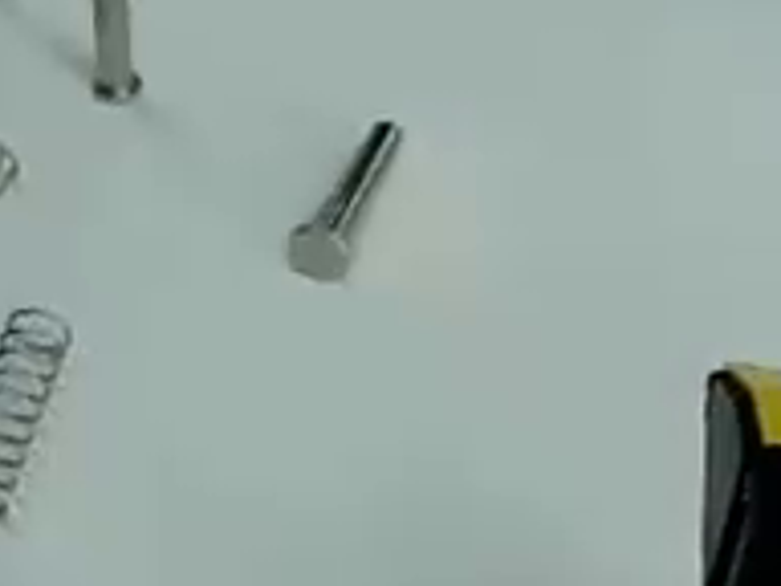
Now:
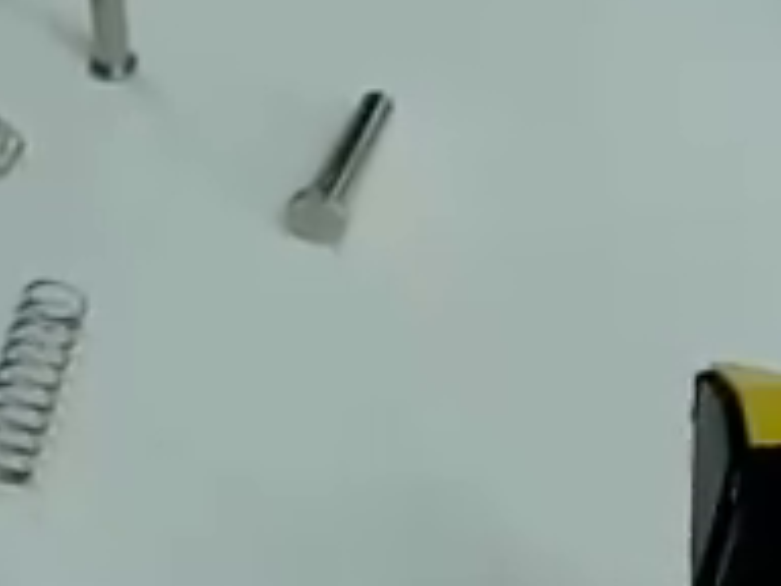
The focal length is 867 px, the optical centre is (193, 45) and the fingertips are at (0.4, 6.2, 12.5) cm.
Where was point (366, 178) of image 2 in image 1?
[373, 211]
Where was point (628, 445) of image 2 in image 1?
[639, 469]
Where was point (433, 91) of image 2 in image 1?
[447, 117]
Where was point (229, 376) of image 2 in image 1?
[222, 413]
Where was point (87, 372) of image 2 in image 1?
[69, 404]
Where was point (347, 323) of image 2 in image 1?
[350, 354]
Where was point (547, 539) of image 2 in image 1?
[550, 577]
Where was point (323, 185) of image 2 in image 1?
[327, 218]
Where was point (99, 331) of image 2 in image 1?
[84, 363]
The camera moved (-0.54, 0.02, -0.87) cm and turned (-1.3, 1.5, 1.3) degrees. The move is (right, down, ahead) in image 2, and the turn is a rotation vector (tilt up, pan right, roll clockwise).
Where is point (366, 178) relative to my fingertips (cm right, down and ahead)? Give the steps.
In image 1: (373, 211)
Lens distortion: too large to triangulate
Depth: about 27.6 cm
Right of the camera = (x - centre x) * depth / focal length = (366 - 193) * 27.6 / 867 = 5.5 cm
Down from the camera = (y - centre y) * depth / focal length = (178 - 45) * 27.6 / 867 = 4.2 cm
From the fingertips = (right, down, depth) - fingertips = (5.5, 4.2, 27.6) - (0.4, 6.2, 12.5) = (5.1, -2.0, 15.1) cm
Between the fingers? no
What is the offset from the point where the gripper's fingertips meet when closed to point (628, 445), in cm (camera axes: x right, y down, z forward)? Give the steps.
In image 1: (639, 469)
Lens distortion: too large to triangulate
Depth: about 17.8 cm
Right of the camera: about 10.7 cm
Down from the camera: about 9.9 cm
From the fingertips = (right, down, depth) - fingertips = (10.7, 9.9, 17.8) - (0.4, 6.2, 12.5) = (10.3, 3.7, 5.3) cm
Between the fingers? no
